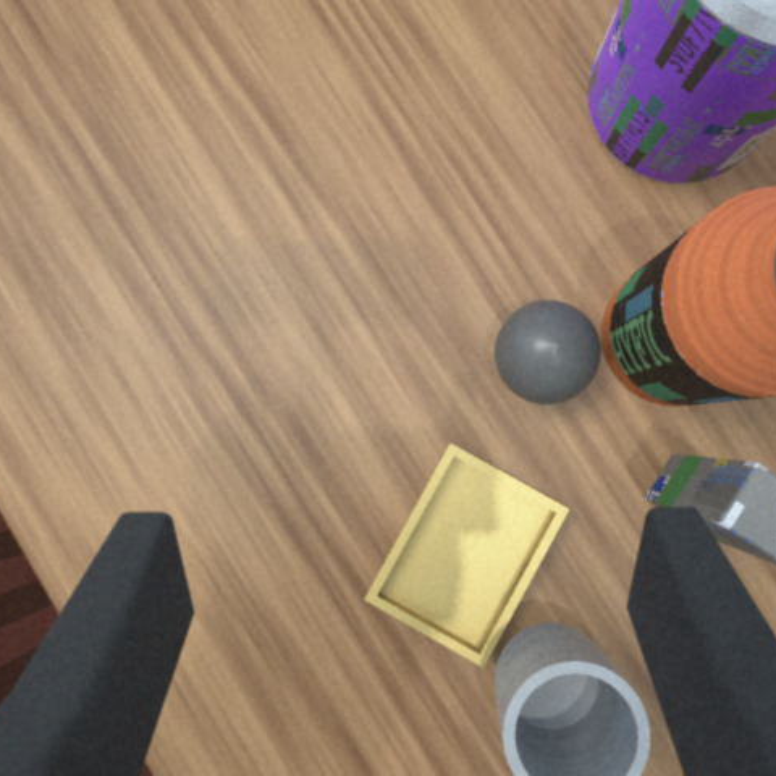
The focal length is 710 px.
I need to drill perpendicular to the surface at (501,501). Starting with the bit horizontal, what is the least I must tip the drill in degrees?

90 deg.

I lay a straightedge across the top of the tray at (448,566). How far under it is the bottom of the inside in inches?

0.3 inches.

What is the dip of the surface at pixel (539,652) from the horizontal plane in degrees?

89 deg.

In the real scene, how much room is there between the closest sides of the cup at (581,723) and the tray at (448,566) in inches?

0.2 inches.

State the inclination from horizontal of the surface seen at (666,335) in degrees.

90 deg.

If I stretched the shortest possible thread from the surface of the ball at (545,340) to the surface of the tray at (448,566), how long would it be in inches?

1.1 inches.

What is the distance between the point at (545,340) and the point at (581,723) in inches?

5.9 inches.

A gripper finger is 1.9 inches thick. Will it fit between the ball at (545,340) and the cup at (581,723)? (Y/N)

Y.

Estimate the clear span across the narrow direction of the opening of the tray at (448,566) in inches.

1.8 inches.

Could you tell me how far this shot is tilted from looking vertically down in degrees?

5 deg.

